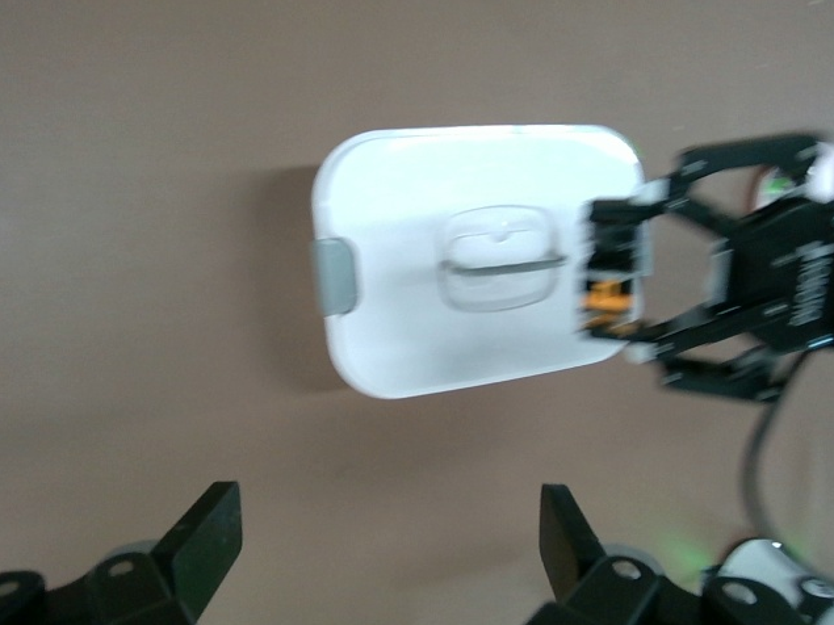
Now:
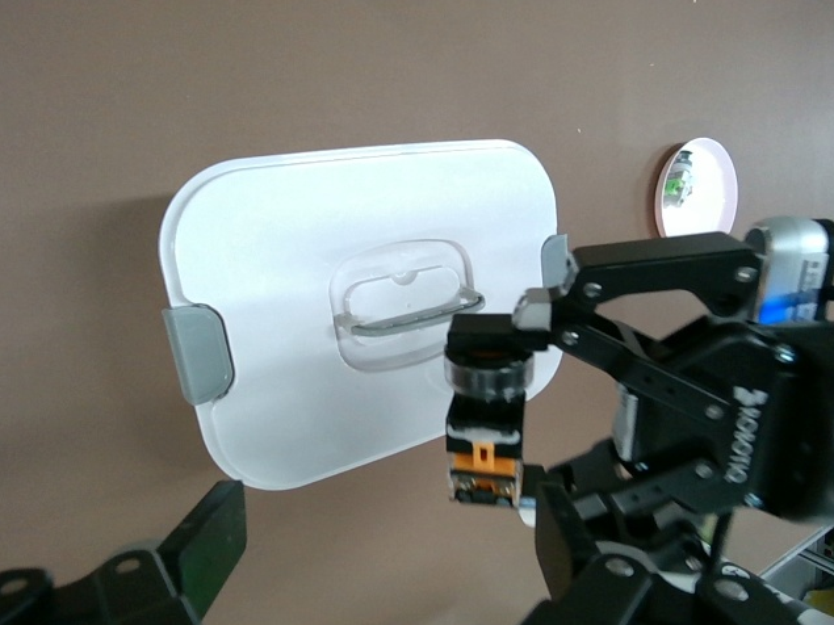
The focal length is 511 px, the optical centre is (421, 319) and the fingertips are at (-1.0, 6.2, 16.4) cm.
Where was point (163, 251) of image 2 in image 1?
[315, 198]
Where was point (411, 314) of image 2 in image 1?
[504, 266]
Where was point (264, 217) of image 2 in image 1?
[394, 175]
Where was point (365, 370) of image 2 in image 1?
[464, 309]
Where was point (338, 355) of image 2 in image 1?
[441, 293]
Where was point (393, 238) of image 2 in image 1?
[494, 201]
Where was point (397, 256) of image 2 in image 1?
[495, 218]
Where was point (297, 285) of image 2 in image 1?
[414, 231]
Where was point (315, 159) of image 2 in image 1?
[440, 133]
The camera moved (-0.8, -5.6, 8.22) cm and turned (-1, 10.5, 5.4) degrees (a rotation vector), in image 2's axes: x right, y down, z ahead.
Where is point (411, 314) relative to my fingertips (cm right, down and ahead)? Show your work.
Match in image 1: (504, 266)
Lens distortion: small
Without the rotation = (504, 266) rotated by (1, -10.5, -5.4) degrees = (404, 255)
Parallax in y = 255 - 314 = -59 px
Pixels from centre = 255 - 319 = -64 px
Depth = (focal length * move down - pixels from centre * move ahead) / parallax = (511 * (-5.6) - (-64) * 8.22) / (-59) = (-2861.6 - (-526.08)) / (-59) = -2335.52 / (-59) = 39.6 cm
Right of the camera = (x - centre x) * depth / focal length = (411 - 421) * 39.6 / 511 = -0.8 cm
Down from the camera = (y - centre y) * depth / focal length = (314 - 319) * 39.6 / 511 = -0.4 cm
Offset = (right, down, depth) - fingertips = (-0.8, -0.4, 39.6) - (-1.0, 6.2, 16.4) = (0.2, -6.6, 23.2) cm
If I closed now, would that point be between the fingertips? no
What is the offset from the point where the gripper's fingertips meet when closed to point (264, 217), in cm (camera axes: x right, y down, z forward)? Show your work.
Match in image 1: (394, 175)
Lens distortion: small
Without the rotation = (394, 175) rotated by (1, -10.5, -5.4) degrees = (283, 169)
Parallax in y = 169 - 217 = -48 px
Pixels from centre = 169 - 319 = -150 px
Depth = (focal length * move down - pixels from centre * move ahead) / parallax = (511 * (-5.6) - (-150) * 8.22) / (-48) = (-2861.6 - (-1233)) / (-48) = -1628.6 / (-48) = 33.9 cm
Right of the camera = (x - centre x) * depth / focal length = (264 - 421) * 33.9 / 511 = -10.4 cm
Down from the camera = (y - centre y) * depth / focal length = (217 - 319) * 33.9 / 511 = -6.8 cm
Offset = (right, down, depth) - fingertips = (-10.4, -6.8, 33.9) - (-1.0, 6.2, 16.4) = (-9.4, -13.0, 17.5) cm
If I closed now, would that point be between the fingertips? no
